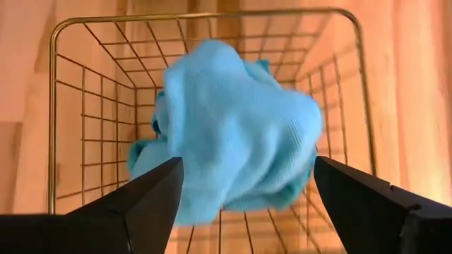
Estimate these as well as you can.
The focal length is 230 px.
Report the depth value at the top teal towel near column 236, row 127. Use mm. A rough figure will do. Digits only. 164
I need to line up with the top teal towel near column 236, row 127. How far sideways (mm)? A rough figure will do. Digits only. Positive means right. -6
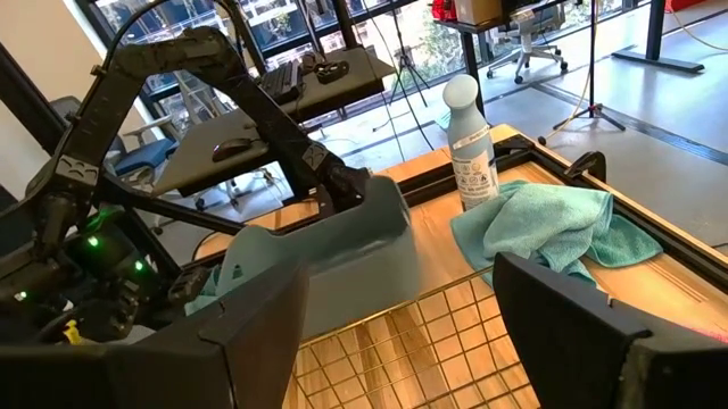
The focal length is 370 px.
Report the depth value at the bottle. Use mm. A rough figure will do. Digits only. 497
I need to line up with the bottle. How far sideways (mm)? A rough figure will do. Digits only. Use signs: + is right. +121
